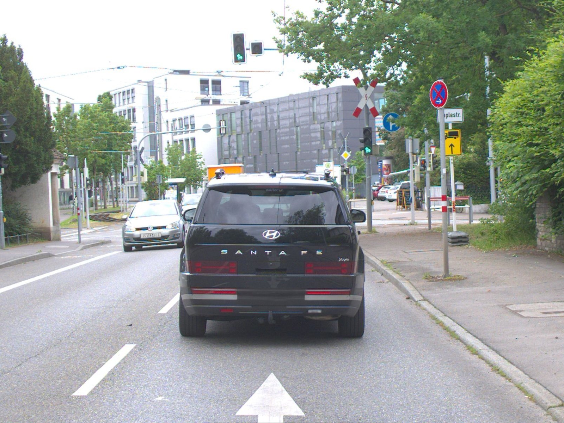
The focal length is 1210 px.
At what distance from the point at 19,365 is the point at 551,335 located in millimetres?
5191

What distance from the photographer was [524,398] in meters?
8.88

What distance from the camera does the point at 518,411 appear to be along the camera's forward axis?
8440 millimetres

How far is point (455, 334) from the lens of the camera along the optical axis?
13.0 m

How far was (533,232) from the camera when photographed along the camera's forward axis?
25.0m

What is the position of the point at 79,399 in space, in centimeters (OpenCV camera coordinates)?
(-150, 138, 893)

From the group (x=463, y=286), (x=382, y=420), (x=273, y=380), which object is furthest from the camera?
(x=463, y=286)

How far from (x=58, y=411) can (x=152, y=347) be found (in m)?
3.45

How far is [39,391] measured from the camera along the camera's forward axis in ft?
29.9

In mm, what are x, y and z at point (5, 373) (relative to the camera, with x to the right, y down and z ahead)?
(-2325, 1350, 10187)

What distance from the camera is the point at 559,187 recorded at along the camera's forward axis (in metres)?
20.5

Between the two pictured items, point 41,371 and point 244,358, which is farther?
point 244,358

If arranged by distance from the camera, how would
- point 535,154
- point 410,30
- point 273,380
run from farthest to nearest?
point 410,30 > point 535,154 > point 273,380

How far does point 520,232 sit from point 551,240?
1.43m

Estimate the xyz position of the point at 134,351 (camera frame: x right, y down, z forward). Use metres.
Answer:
(-1.40, 1.33, 11.53)

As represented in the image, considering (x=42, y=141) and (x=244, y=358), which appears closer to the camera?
(x=244, y=358)

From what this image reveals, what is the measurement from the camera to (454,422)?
8067 millimetres

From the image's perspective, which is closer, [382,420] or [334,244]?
[382,420]

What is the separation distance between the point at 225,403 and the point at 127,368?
1900mm

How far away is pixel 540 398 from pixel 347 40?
82.0ft

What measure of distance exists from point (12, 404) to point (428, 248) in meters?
19.2

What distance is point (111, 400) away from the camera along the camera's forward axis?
8806mm

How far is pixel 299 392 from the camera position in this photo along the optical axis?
30.3 feet
